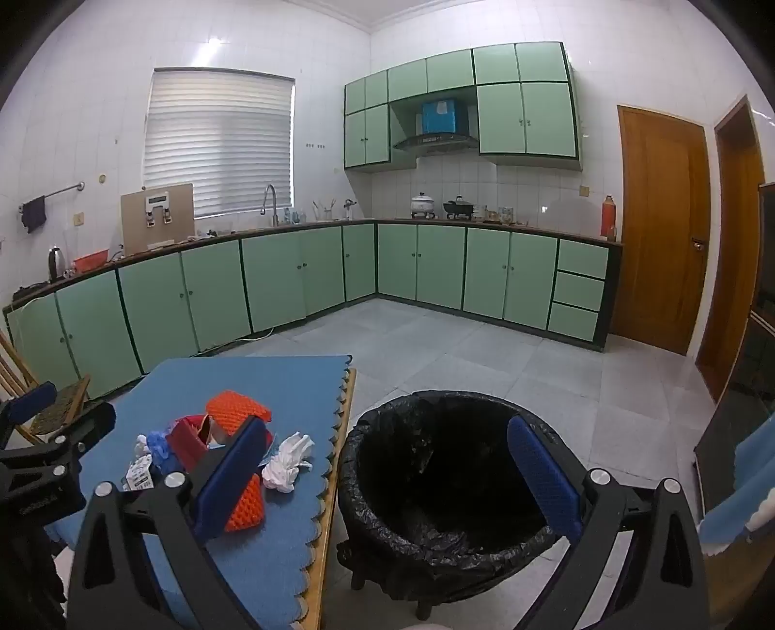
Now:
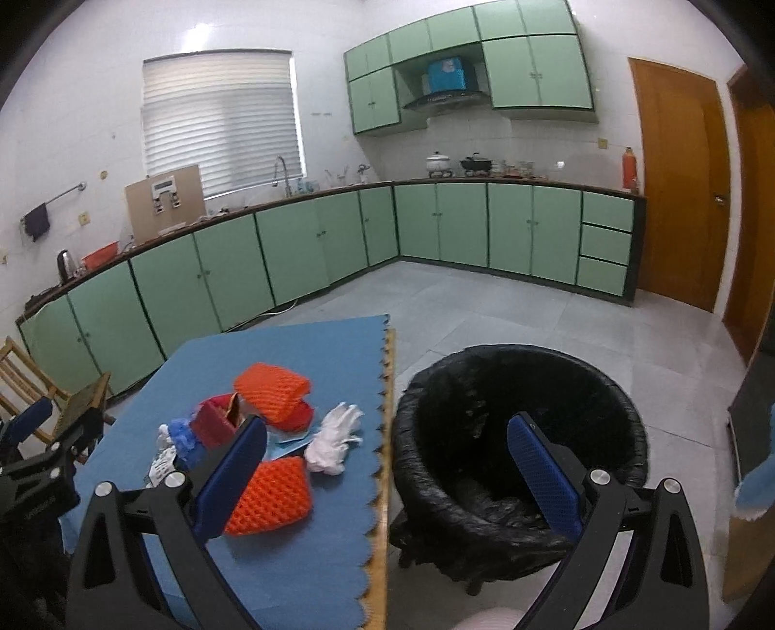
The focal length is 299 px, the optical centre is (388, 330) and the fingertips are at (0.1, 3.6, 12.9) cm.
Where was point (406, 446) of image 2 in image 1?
[348, 473]
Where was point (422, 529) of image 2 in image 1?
[358, 546]
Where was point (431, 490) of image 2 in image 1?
[365, 512]
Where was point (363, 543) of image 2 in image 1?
[305, 551]
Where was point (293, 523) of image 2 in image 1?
[247, 528]
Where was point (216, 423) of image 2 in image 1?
[189, 439]
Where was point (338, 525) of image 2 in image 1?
[285, 534]
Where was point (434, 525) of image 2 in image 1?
[368, 542]
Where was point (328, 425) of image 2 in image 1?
[284, 450]
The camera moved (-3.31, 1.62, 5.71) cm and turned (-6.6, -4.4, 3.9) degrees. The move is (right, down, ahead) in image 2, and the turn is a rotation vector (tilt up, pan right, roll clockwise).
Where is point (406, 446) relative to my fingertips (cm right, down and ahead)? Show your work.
Same point in image 1: (348, 473)
Lens distortion: too large to triangulate
Estimated depth ≈ 31.9 cm
Right of the camera ≈ 2.1 cm
Down from the camera ≈ 13.1 cm
From the fingertips = (right, down, depth) − fingertips = (2.1, 13.1, 31.9) − (0.1, 3.6, 12.9) = (2.0, 9.5, 19.0) cm
If I closed now, would that point be between the fingertips? no
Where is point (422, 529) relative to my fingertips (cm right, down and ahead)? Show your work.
Same point in image 1: (358, 546)
Lens distortion: too large to triangulate
Estimated depth ≈ 27.8 cm
Right of the camera ≈ 3.8 cm
Down from the camera ≈ 22.3 cm
From the fingertips = (right, down, depth) − fingertips = (3.8, 22.3, 27.8) − (0.1, 3.6, 12.9) = (3.7, 18.7, 14.9) cm
If I closed now, would that point be between the fingertips? no
